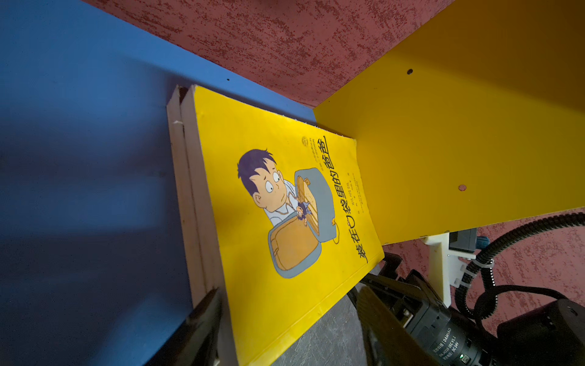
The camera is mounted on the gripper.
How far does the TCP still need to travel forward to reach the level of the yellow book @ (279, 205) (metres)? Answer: 0.055
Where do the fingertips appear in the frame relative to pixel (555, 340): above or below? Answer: Above
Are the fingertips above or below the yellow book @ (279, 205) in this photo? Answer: Below
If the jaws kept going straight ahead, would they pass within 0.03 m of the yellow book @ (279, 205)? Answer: Yes
